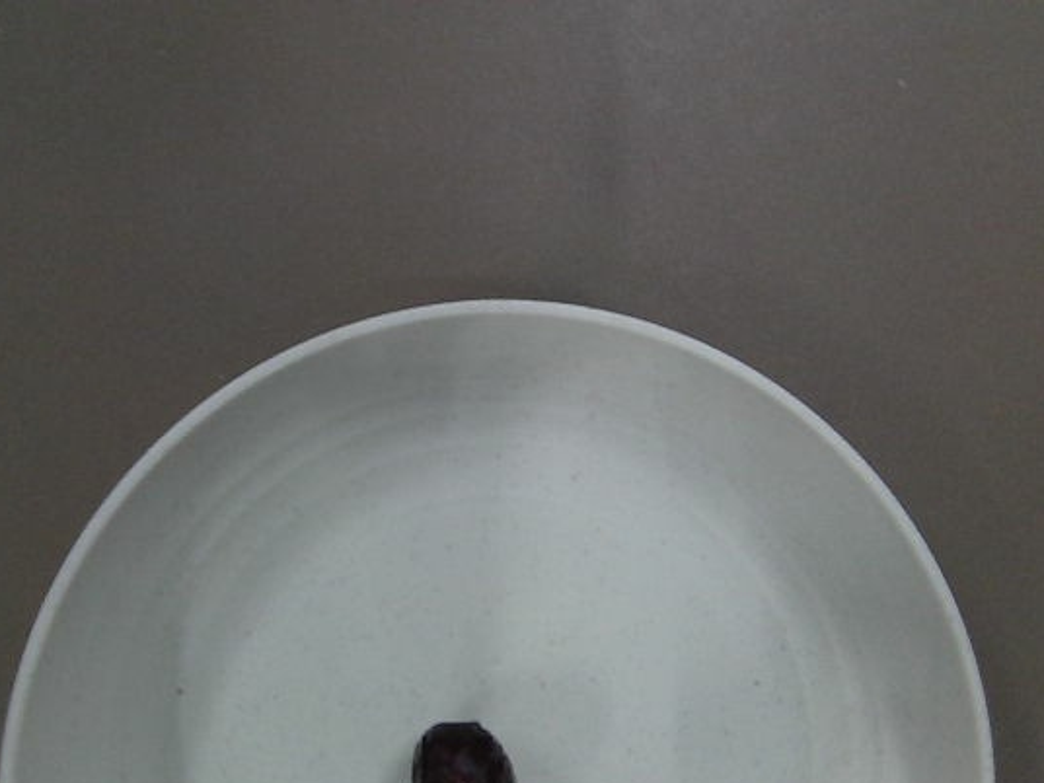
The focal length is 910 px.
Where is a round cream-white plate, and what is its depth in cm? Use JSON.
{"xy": [308, 546], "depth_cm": 21.8}
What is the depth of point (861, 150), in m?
0.235
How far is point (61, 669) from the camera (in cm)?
19.8
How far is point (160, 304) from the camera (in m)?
0.229
